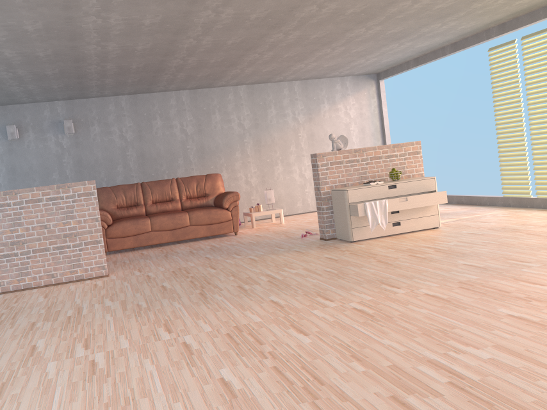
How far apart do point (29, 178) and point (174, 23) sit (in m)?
5.00

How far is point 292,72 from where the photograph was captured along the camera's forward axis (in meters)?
9.43

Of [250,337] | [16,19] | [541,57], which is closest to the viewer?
[250,337]

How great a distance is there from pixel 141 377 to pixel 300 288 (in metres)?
1.83

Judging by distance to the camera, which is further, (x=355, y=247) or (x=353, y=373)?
(x=355, y=247)

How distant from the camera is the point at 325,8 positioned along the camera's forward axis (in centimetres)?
565

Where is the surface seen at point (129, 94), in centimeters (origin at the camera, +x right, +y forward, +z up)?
(-246, 958, 189)

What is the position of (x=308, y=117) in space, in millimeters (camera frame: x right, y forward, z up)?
(650, 10621, 1635)

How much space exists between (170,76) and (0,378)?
236 inches

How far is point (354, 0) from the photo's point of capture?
5.51 metres

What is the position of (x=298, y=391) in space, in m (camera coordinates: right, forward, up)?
(0.11, 2.49, -0.81)

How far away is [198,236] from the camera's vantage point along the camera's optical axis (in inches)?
328

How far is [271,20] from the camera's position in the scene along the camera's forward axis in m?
5.85

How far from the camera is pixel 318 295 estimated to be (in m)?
4.17

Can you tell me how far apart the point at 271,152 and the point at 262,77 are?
1.47 metres

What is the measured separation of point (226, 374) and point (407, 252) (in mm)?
3126

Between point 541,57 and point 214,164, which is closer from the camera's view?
point 541,57

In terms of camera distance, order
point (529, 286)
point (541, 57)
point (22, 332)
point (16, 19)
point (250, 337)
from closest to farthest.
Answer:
point (250, 337) → point (529, 286) → point (22, 332) → point (16, 19) → point (541, 57)

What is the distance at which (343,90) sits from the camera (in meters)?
10.8

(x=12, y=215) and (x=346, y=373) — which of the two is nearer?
(x=346, y=373)

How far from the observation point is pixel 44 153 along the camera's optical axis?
9.26m

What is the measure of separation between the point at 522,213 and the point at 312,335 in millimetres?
4984

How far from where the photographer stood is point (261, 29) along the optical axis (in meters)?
6.18
